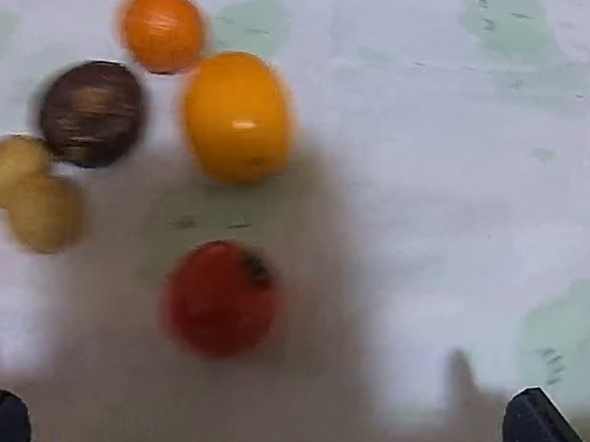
If the image were rotated 180 degrees in its own plane, which side of the dark red round tomato near (220, 299) would the dark brown round fruit near (88, 114) be on, left or right?
right
If each half of the frame held a separate inventory, which half's inventory, right or left, would contain the dark brown round fruit near (88, 114)?
left
